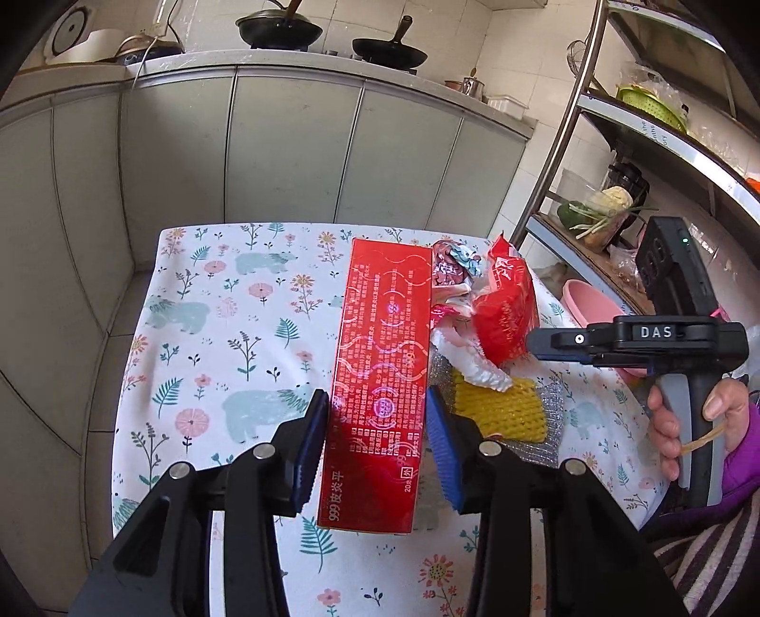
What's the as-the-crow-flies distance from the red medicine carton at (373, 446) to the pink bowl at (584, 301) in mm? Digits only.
553
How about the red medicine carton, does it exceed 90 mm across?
No
